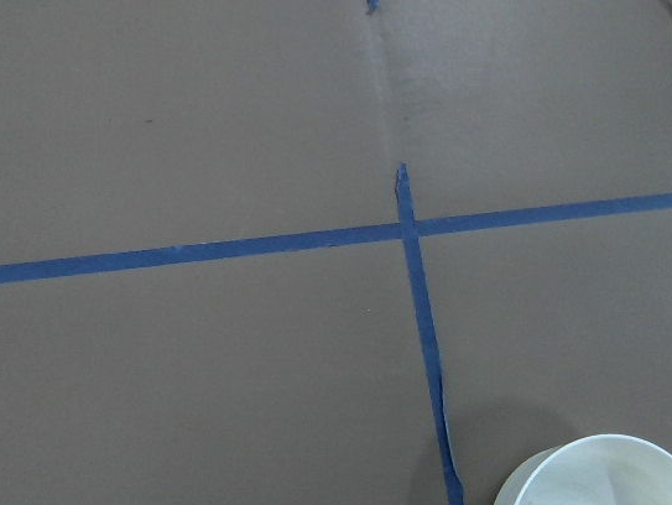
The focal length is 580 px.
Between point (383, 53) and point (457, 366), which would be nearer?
point (457, 366)

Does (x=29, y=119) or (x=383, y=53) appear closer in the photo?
(x=29, y=119)

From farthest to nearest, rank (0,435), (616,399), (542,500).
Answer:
(616,399)
(542,500)
(0,435)

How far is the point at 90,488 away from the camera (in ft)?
0.926

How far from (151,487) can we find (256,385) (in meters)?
0.071

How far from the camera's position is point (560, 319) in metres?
0.343

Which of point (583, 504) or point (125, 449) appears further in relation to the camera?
point (583, 504)

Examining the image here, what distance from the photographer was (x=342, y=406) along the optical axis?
12.23 inches

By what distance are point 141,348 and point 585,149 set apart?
0.977 ft

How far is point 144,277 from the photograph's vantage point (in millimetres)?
310

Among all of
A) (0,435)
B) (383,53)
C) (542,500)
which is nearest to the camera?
(0,435)

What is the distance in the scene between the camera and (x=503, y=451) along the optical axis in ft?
1.047

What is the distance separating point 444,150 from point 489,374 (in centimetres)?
13.8

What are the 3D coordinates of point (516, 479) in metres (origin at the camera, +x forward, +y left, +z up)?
(0.295, -0.093, -0.117)

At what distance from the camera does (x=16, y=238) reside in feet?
0.998

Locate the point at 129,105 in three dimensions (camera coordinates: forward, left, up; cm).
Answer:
(33.1, 11.8, 8.4)

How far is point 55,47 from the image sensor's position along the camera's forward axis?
0.332m

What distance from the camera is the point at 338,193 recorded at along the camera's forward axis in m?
0.339

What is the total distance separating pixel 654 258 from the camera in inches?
14.28

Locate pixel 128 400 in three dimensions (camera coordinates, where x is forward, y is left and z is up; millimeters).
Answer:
(294, 106, -76)

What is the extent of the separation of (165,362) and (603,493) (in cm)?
25.1

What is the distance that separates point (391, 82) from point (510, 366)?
18.8cm

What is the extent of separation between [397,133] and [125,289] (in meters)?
0.183
